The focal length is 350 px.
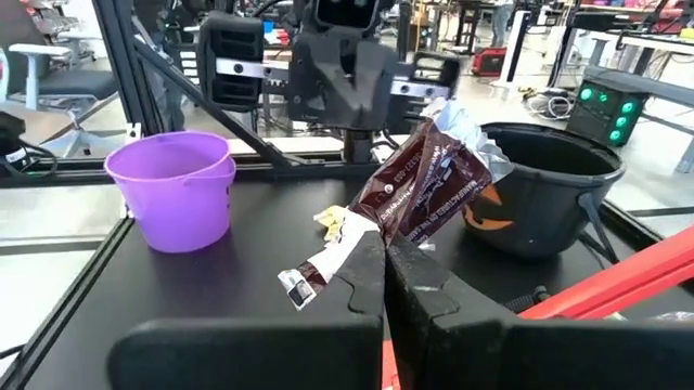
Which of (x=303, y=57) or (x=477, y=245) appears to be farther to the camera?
(x=477, y=245)

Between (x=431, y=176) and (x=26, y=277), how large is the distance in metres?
0.517

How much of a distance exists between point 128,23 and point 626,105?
374.9 cm

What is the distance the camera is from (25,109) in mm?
2239

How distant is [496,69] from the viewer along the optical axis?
4.956 meters

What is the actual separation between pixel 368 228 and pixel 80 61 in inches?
155.29

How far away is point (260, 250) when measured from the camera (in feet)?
1.528

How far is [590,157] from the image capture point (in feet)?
1.507

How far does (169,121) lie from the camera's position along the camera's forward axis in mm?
595

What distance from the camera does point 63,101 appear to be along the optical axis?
239.7 cm

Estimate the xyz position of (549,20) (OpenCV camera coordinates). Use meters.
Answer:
(2.473, -2.123, 4.224)

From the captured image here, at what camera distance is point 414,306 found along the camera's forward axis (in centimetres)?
7.0

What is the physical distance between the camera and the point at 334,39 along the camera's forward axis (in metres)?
0.229

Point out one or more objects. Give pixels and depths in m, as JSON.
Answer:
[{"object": "brown candy", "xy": [426, 181], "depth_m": 0.112}]

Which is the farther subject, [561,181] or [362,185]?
[362,185]

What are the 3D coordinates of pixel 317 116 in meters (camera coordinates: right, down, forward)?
(-0.020, -0.055, 0.246)

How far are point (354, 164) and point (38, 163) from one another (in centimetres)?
55.8

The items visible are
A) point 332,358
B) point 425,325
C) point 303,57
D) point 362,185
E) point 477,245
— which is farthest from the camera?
point 362,185
